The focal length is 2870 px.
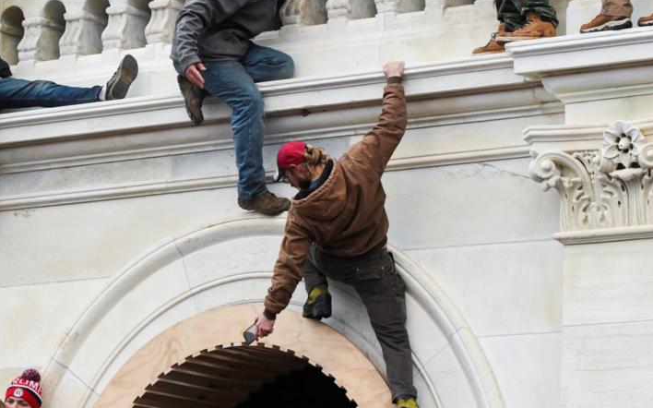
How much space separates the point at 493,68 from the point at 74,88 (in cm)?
307

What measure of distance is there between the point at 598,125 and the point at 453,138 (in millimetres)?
1097

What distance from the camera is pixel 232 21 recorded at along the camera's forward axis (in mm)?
17264

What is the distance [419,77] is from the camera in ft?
54.6

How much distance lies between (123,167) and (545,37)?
3148 millimetres

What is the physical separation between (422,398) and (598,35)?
244 centimetres

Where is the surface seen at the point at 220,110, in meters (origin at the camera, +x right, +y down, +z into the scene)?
(-0.64, -0.57, 17.40)

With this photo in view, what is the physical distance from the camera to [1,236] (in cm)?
1840

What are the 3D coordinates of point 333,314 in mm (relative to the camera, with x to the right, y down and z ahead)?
(41, 656, 17072)

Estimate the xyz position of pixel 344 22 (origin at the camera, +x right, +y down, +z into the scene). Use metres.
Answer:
(0.11, -1.10, 17.38)

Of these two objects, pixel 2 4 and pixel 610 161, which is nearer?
pixel 610 161

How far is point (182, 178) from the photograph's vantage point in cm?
1776

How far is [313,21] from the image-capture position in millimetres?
17598

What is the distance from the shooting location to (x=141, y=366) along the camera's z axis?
17.8 metres

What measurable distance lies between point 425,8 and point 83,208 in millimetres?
2638

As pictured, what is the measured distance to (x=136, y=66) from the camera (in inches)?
710

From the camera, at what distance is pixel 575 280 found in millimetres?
15912

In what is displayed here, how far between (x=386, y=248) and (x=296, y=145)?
0.95m

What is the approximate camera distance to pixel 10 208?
18.4 metres
